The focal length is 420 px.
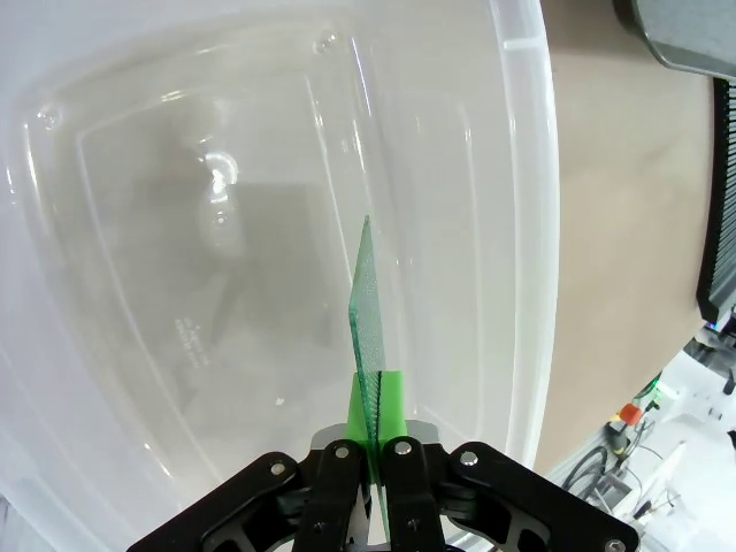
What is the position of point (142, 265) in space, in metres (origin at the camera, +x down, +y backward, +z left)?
(-0.008, -0.177, 0.107)

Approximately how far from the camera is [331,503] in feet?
0.284

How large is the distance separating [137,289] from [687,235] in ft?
1.882

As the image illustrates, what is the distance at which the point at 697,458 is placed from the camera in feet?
3.436

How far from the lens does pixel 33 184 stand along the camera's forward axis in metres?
0.140

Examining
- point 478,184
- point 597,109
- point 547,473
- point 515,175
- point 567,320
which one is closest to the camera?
point 515,175

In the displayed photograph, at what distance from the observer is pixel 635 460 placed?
100.5 centimetres

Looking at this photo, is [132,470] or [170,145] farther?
[132,470]

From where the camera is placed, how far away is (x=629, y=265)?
36.4 cm

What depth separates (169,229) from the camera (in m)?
0.177

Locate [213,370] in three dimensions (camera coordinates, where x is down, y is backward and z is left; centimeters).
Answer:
(4.8, -21.1, 8.4)

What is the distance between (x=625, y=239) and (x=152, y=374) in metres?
0.399

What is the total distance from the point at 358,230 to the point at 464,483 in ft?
0.495

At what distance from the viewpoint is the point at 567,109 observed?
0.851 ft

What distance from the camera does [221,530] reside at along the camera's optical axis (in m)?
0.083

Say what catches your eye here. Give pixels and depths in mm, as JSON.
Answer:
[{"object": "box", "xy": [524, 230], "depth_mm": 149}]

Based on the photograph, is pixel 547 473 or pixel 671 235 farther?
pixel 547 473

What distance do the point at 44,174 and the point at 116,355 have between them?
0.319 ft
